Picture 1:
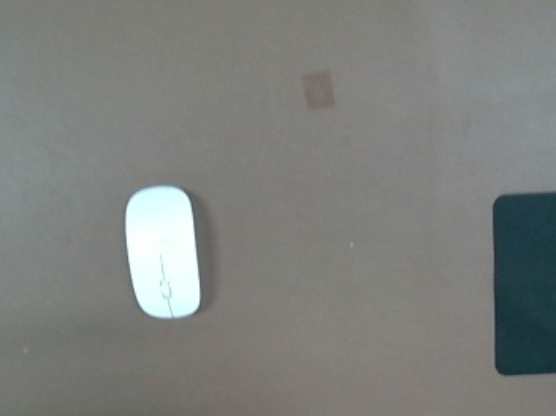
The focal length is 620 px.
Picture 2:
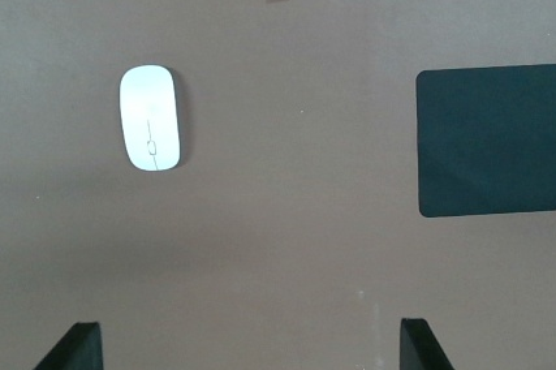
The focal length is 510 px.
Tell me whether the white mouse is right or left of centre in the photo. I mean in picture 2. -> Left.
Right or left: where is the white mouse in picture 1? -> Left.
